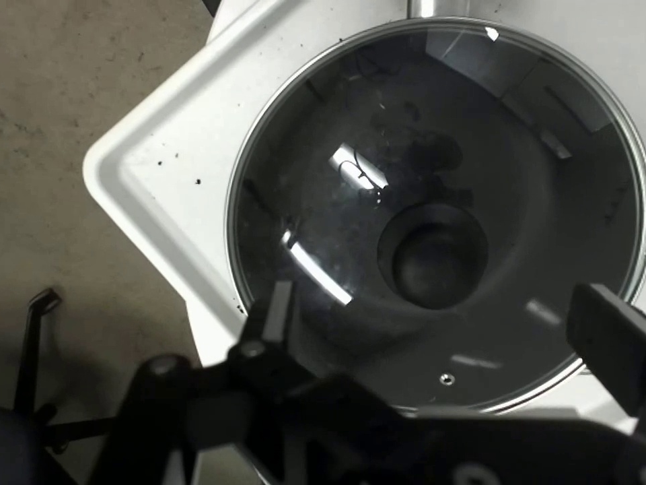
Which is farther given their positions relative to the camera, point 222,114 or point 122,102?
point 122,102

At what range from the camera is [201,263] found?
0.44 m

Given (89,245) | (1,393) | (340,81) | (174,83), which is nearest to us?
(340,81)

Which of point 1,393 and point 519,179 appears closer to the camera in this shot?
point 519,179

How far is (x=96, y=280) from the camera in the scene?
1329 mm

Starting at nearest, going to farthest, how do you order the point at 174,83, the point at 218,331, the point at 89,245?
1. the point at 174,83
2. the point at 218,331
3. the point at 89,245

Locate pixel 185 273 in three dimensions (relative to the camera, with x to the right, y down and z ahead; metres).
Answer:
(-0.119, 0.027, 0.431)

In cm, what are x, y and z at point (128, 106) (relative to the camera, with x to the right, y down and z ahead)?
(-45.6, -31.8, 117.7)

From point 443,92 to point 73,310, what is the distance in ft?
4.29

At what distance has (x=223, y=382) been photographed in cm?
11.2

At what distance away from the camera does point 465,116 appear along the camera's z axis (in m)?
0.35

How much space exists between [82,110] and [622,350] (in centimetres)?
129.4

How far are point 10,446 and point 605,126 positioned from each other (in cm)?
116.9

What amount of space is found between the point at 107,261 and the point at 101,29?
56.0 centimetres

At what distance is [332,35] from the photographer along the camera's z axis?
0.37 metres

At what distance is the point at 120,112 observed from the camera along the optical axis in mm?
1184

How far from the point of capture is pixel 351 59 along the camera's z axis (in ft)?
0.98

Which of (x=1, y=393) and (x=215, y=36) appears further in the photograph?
(x=1, y=393)

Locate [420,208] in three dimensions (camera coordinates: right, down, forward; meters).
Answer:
(0.051, -0.018, 0.254)

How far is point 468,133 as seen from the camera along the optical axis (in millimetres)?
358

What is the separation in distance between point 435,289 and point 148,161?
28.2 centimetres

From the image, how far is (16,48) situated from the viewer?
117.4 cm

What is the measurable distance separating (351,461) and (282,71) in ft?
1.12
